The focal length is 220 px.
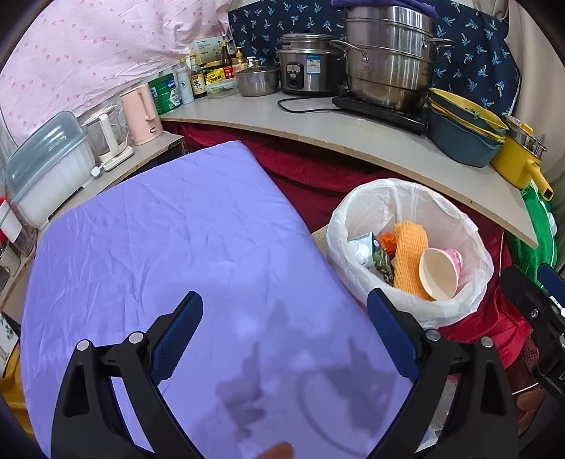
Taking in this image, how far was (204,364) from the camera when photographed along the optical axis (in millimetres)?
188

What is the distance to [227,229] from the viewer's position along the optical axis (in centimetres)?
31.9

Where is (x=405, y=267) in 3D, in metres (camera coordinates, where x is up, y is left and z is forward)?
(-0.057, -0.179, 0.279)

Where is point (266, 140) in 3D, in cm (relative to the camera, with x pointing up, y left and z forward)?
(27.4, 5.1, 63.3)

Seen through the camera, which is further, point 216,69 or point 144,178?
point 216,69

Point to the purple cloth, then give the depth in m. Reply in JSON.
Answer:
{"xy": [169, 240], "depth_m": 0.308}

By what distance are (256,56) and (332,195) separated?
1024mm

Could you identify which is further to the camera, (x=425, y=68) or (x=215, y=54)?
(x=215, y=54)

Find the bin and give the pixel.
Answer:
(473, 247)

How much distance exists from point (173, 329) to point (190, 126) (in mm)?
828

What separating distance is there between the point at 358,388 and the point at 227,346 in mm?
146

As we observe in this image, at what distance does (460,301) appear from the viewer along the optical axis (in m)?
0.178

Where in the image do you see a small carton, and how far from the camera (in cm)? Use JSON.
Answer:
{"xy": [363, 247], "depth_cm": 27.2}

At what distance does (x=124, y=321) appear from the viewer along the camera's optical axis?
0.212 meters

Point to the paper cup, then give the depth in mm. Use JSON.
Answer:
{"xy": [440, 273], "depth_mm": 239}

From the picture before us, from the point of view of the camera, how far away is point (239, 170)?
429mm

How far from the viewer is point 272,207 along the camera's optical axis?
34.9cm

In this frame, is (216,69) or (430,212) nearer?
(430,212)

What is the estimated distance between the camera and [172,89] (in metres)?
0.744

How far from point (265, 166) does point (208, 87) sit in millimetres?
526

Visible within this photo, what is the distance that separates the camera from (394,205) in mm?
367

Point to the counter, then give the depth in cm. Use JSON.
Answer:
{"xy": [353, 138], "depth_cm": 43.7}
